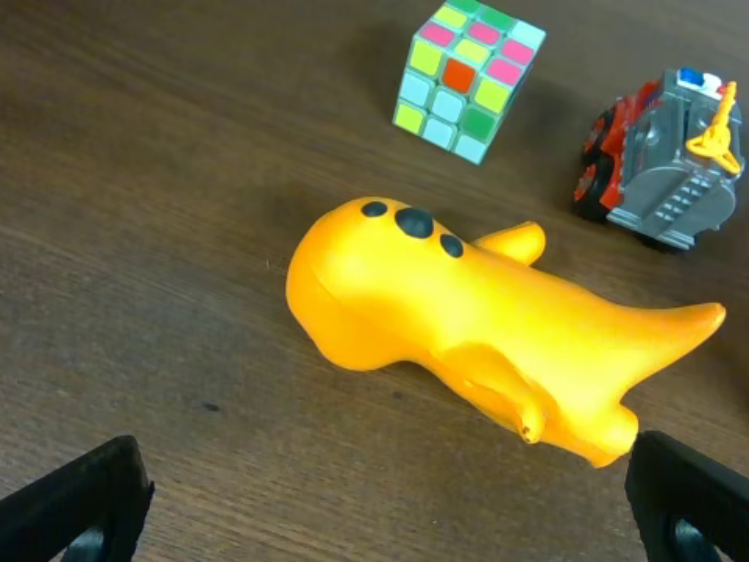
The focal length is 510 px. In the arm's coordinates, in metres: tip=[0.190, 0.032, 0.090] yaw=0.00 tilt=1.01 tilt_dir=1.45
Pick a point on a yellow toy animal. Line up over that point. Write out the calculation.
Yellow toy animal: pixel (470, 325)
Spot straight below the gripper: (333, 521)
Offset right in the image ~ 0.036 m
Offset up in the image ~ 0.055 m
Image right, in the arm's axes = (cos(yaw), sin(yaw)) = (cos(0.00), sin(0.00)) = (1.000, 0.000)
Image up, in the arm's axes = (-sin(yaw), cos(yaw)) = (0.000, 1.000)
Move = offset right * image right + offset up * image up = 0.036 * (1.000, 0.000) + 0.055 * (0.000, 1.000) = (0.036, 0.055) m
Goal = tip + move = (0.190, 0.032) + (0.036, 0.055) = (0.226, 0.087) m
Distance to move = sqrt(0.036**2 + 0.055**2) = 0.066 m
Already lined up (within 0.02 m)? 0.066 >= 0.02, so no
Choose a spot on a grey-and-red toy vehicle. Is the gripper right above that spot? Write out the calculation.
Grey-and-red toy vehicle: pixel (667, 156)
Spot straight below the gripper: (333, 521)
Offset right in the image ~ 0.132 m
Offset up in the image ~ 0.143 m
Image right, in the arm's axes = (cos(yaw), sin(yaw)) = (cos(0.00), sin(0.00)) = (1.000, 0.000)
Image up, in the arm's axes = (-sin(yaw), cos(yaw)) = (0.000, 1.000)
Move = offset right * image right + offset up * image up = 0.132 * (1.000, 0.000) + 0.143 * (0.000, 1.000) = (0.132, 0.143) m
Goal = tip + move = (0.190, 0.032) + (0.132, 0.143) = (0.322, 0.175) m
Distance to move = sqrt(0.132**2 + 0.143**2) = 0.195 m
Lined up (within 0.02 m)? 0.195 >= 0.02, so no
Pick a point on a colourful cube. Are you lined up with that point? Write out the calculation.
Colourful cube: pixel (468, 77)
Spot straight below the gripper: (333, 521)
Offset right in the image ~ 0.049 m
Offset up in the image ~ 0.196 m
Image right, in the arm's axes = (cos(yaw), sin(yaw)) = (cos(0.00), sin(0.00)) = (1.000, 0.000)
Image up, in the arm's axes = (-sin(yaw), cos(yaw)) = (0.000, 1.000)
Move = offset right * image right + offset up * image up = 0.049 * (1.000, 0.000) + 0.196 * (0.000, 1.000) = (0.049, 0.196) m
Goal = tip + move = (0.190, 0.032) + (0.049, 0.196) = (0.239, 0.228) m
Distance to move = sqrt(0.049**2 + 0.196**2) = 0.202 m
Lined up (within 0.02 m)? 0.202 >= 0.02, so no
